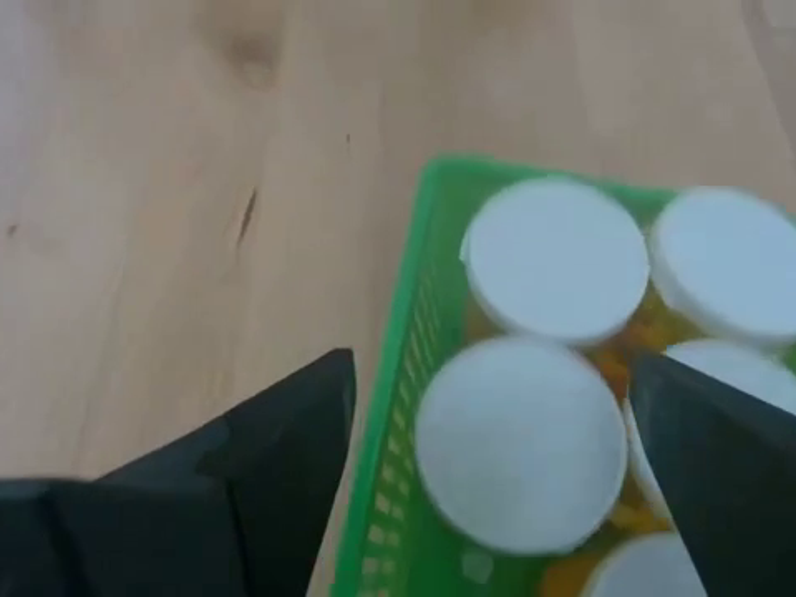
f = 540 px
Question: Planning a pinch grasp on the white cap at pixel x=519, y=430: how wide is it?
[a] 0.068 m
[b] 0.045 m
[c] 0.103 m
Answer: b

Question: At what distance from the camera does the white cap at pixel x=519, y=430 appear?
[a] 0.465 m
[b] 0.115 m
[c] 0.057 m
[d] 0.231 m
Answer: b

